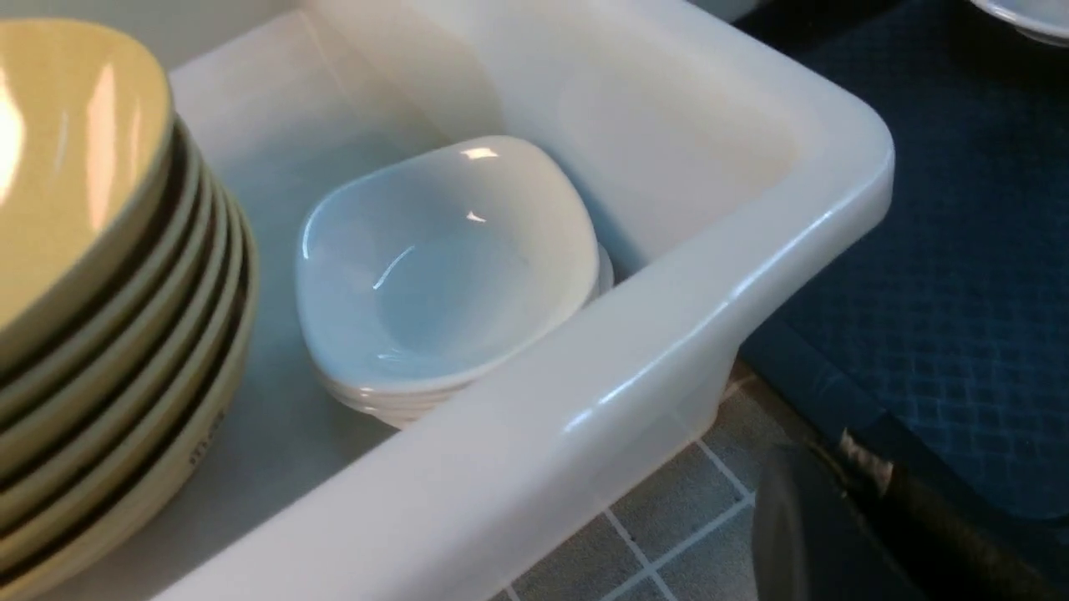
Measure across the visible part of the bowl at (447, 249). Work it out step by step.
True size ≈ 12.4 cm
Edge pixels: (299, 321), (589, 217)
Size in the image = sqrt((589 - 299)^2 + (321 - 217)^2) = 308 px
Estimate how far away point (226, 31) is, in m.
0.555
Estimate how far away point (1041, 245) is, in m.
0.345
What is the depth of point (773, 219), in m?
0.187
